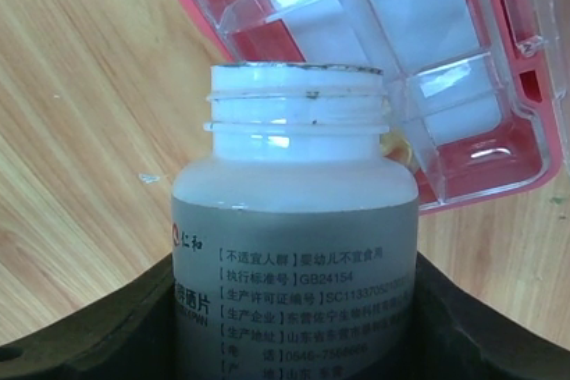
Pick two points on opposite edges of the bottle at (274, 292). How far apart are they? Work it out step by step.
True size ~ 4.5 cm
Endpoints: (175, 292), (412, 292)
Apparent size = 412 - 175 = 237 px
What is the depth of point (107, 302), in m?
0.100
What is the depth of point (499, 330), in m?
0.086
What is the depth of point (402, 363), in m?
0.107
